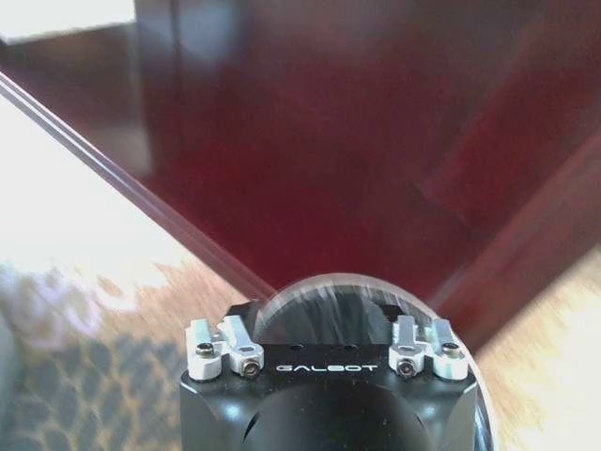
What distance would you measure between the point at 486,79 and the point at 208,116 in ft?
1.574

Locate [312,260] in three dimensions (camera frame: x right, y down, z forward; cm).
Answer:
(2.7, 5.4, 60.7)

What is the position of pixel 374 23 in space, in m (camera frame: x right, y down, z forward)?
(0.135, -0.354, 0.628)

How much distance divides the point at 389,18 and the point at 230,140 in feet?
1.115

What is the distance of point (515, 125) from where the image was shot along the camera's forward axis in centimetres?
61.6

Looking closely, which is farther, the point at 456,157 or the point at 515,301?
the point at 456,157

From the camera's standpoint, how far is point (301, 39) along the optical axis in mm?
698

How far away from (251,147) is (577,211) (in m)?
0.487

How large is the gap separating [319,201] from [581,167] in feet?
1.215

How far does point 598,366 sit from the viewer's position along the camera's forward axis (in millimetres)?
730

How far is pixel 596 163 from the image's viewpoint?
0.300 meters

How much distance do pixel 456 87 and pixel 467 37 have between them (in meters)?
0.082

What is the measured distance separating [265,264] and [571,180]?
0.400 metres

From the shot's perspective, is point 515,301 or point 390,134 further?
point 390,134

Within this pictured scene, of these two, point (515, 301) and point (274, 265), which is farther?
point (274, 265)

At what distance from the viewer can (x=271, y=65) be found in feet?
2.285

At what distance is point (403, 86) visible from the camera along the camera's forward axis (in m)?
0.667

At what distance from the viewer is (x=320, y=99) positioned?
66.4cm

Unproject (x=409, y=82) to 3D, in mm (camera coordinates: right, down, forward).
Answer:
(207, -265, 662)

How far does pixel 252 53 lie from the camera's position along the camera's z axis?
70.4 cm

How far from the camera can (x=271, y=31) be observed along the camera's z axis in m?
0.702
